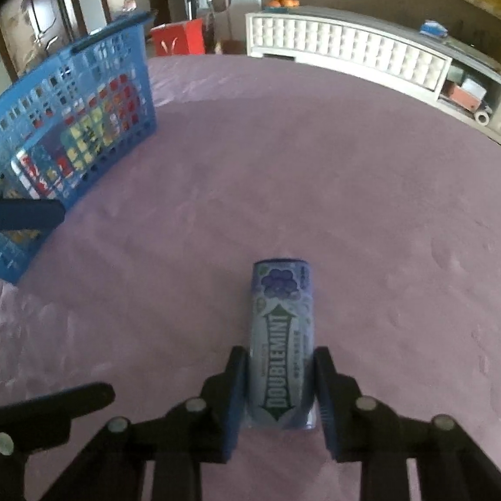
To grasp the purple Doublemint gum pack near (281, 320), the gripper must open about 30 millimeters.
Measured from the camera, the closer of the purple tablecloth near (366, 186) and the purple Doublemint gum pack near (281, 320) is the purple Doublemint gum pack.
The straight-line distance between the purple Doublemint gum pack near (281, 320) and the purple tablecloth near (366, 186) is 132 millimeters.
